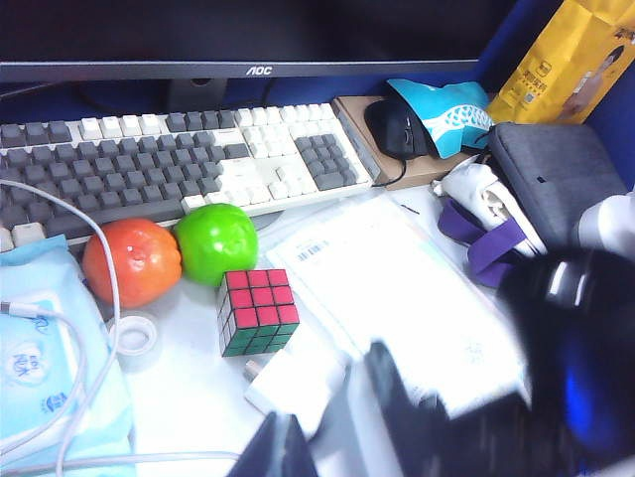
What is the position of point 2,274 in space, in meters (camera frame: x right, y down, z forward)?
(-0.245, 0.026, 0.342)

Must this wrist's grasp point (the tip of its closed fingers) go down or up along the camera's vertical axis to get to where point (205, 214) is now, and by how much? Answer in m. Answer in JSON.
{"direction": "up", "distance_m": 0.061}

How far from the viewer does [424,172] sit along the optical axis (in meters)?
0.650

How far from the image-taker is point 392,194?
0.633 m

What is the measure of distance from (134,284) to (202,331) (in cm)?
8.3

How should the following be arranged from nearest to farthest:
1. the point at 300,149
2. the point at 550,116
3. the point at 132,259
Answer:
the point at 132,259, the point at 300,149, the point at 550,116

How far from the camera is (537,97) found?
703 mm

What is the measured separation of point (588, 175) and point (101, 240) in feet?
2.207

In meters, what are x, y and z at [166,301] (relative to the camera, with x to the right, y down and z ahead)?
(-0.150, 0.058, 0.424)

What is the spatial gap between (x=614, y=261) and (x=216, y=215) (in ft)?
1.012

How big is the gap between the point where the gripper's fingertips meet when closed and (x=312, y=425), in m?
0.311

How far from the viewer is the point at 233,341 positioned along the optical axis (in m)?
0.390

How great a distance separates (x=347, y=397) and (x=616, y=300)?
0.122m

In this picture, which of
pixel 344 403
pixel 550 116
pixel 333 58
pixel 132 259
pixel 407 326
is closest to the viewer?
pixel 344 403

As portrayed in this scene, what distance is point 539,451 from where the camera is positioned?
217 millimetres

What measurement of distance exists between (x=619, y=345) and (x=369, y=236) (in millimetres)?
384

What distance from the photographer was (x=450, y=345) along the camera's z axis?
0.496m

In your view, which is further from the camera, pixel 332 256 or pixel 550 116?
pixel 550 116

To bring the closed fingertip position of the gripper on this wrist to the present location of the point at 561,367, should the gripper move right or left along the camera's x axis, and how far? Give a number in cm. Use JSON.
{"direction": "right", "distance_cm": 11.4}

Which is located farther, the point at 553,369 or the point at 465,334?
the point at 465,334

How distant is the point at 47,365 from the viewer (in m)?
0.318

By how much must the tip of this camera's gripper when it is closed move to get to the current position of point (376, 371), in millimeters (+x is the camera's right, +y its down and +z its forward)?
(31, 19, 100)

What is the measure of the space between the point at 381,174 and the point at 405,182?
1.54 inches

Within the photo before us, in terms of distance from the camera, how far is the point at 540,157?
25.25 inches

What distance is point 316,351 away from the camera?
0.448 metres

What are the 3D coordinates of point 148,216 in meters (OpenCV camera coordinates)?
(-0.169, -0.022, 0.428)

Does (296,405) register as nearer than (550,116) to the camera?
Yes
